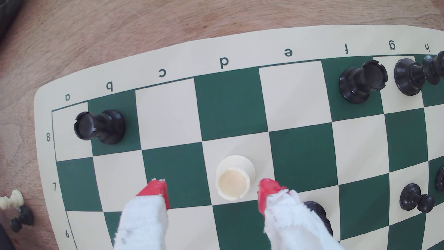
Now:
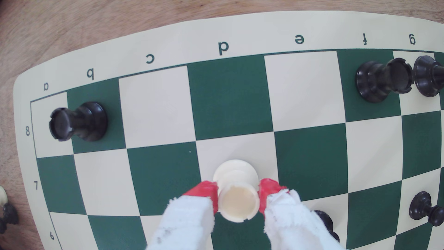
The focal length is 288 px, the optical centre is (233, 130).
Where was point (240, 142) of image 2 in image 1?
[240, 141]
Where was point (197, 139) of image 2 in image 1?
[203, 140]
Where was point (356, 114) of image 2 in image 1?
[341, 114]
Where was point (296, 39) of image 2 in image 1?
[285, 52]
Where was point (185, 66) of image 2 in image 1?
[192, 78]
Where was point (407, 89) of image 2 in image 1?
[381, 86]
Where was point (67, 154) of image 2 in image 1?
[86, 157]
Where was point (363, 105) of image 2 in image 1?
[347, 106]
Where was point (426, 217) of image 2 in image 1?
[416, 207]
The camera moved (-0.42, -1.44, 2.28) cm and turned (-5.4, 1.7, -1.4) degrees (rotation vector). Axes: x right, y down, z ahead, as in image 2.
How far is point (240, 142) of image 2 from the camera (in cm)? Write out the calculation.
Same point in image 1: (240, 141)
Lens distortion: small
Corrected for the turn = (240, 141) rotated by (5.4, -1.7, 1.4) degrees = (232, 114)
Disparity in y = 114 − 142 = -28 px
Pixels from centre = 114 − 130 = -16 px
Depth = (focal length × move down − pixels from centre × move ahead) ÷ disparity = (288 × (-1.44) − (-16) × 2.28) ÷ (-28) = (-414.72 − (-36.48)) ÷ (-28) = -378.24 ÷ (-28) = 13.5 cm
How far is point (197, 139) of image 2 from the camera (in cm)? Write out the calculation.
Same point in image 1: (203, 140)
Lens distortion: small
Corrected for the turn = (203, 140) rotated by (5.4, -1.7, 1.4) degrees = (194, 112)
Disparity in y = 112 − 139 = -27 px
Pixels from centre = 112 − 130 = -18 px
Depth = (focal length × move down − pixels from centre × move ahead) ÷ disparity = (288 × (-1.44) − (-18) × 2.28) ÷ (-27) = (-414.72 − (-41.04)) ÷ (-27) = -373.68 ÷ (-27) = 13.8 cm
